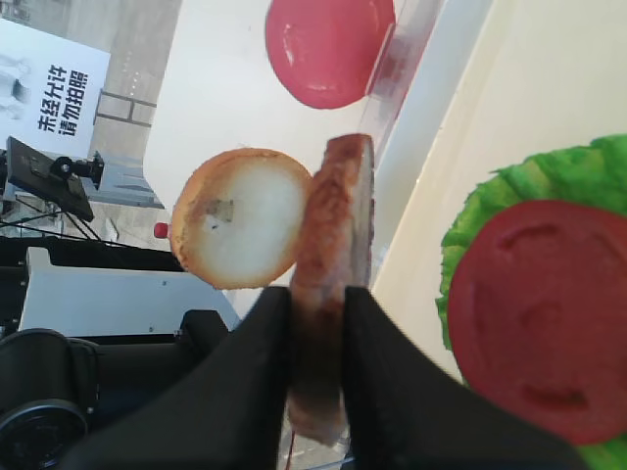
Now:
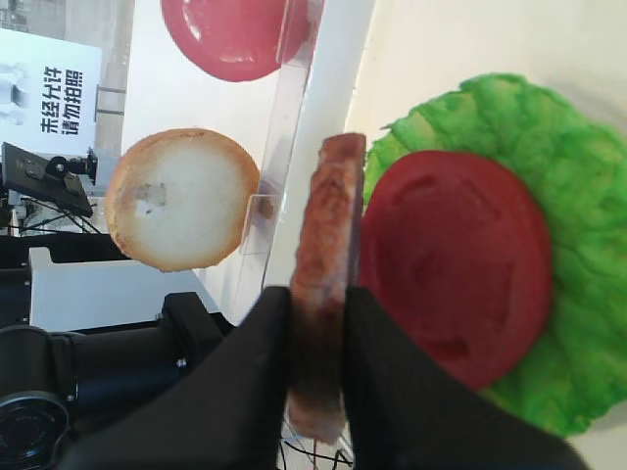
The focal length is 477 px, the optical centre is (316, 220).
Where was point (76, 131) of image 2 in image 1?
[73, 132]
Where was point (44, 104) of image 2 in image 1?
[45, 101]
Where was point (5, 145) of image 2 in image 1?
[10, 139]
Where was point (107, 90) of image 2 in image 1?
[109, 95]
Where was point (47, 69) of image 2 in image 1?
[53, 67]
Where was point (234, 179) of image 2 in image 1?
[297, 203]
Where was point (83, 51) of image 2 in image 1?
[91, 54]
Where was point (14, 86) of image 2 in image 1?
[16, 81]
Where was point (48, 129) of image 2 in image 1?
[45, 127]
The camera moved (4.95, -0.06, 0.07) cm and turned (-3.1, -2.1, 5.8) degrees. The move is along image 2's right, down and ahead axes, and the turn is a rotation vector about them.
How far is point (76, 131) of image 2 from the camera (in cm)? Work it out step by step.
In image 1: (73, 132)
Lens distortion: small
Without the rotation = (73, 132) rotated by (3.1, 2.1, -5.8) degrees = (83, 131)
Shift in x = 83 - 76 = 7 px, too small to triangulate
Estimated depth ≈ 317.0 cm
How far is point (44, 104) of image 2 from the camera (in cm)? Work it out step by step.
In image 1: (45, 101)
Lens distortion: small
Without the rotation = (45, 101) rotated by (3.1, 2.1, -5.8) degrees = (52, 103)
Shift in x = 52 - 44 = 8 px, too small to triangulate
Estimated depth ≈ 301.6 cm
